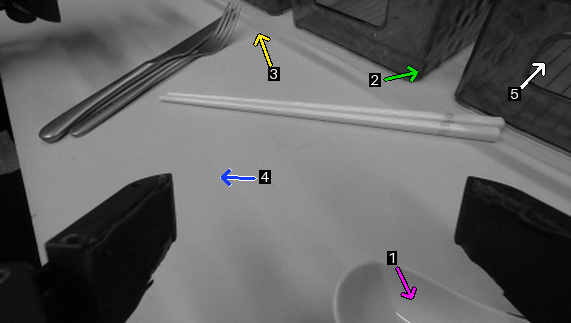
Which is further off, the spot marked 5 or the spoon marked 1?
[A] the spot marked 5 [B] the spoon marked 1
A
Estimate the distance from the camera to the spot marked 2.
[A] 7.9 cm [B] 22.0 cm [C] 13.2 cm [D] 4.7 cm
B
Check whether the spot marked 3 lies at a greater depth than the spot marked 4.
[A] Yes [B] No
A
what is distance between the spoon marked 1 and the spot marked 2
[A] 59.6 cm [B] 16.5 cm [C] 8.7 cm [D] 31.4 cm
B
